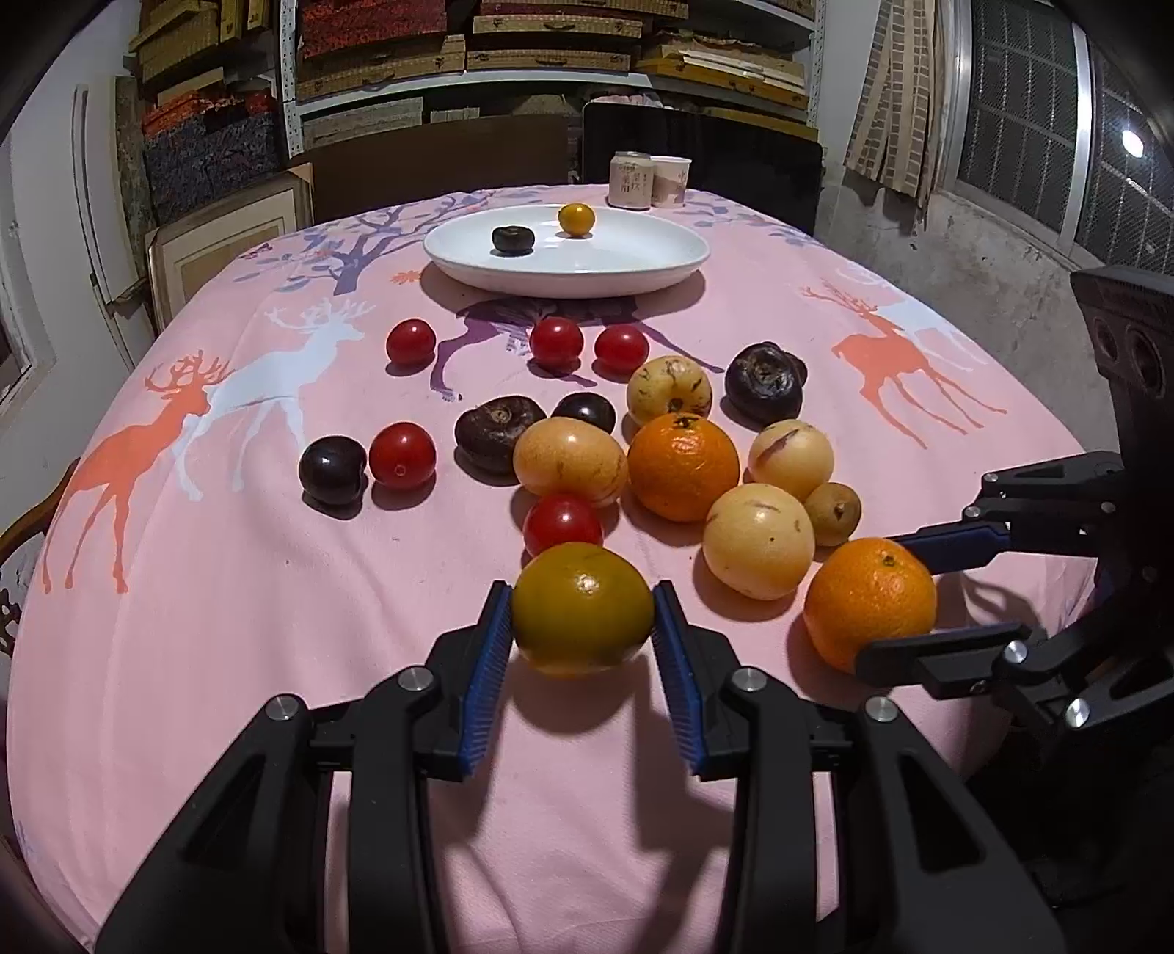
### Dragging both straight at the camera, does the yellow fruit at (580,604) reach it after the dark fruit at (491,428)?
No.

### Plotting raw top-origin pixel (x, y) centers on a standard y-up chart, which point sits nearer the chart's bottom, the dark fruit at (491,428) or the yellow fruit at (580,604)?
The dark fruit.

